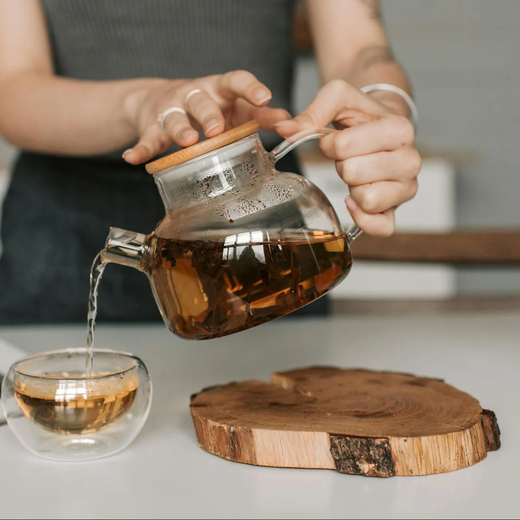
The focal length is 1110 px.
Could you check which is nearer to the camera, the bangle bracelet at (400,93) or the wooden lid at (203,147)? The wooden lid.
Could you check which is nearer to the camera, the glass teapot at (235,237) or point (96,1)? The glass teapot at (235,237).
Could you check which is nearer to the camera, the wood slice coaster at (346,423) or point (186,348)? The wood slice coaster at (346,423).
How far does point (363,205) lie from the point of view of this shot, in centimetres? About 89.8 cm.
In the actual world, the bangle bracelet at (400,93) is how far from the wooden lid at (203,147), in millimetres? About 355 mm.
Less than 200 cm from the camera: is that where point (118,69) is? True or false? True.
